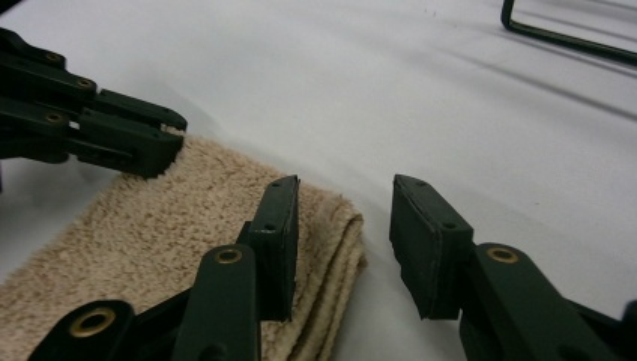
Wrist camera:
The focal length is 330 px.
What distance is pixel (214, 337) from the camera at in centimeters? Round it. Return JSON.
=> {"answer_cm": 5}
Which has the lower depth value, pixel (59, 223) or the towel located at (150, 232)? Return JSON.
=> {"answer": "towel located at (150, 232)"}
delta depth pixel (304, 101) vs pixel (592, 170) in centimeters? Round it. Return JSON.
=> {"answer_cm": 5}
Calculate the distance from the towel located at (150, 232) to pixel (609, 260). Answer in centimeters. Round it. Return JSON.
=> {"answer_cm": 16}
Range to pixel (172, 131) in centimeters? Round it. Return JSON.
=> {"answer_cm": 16}
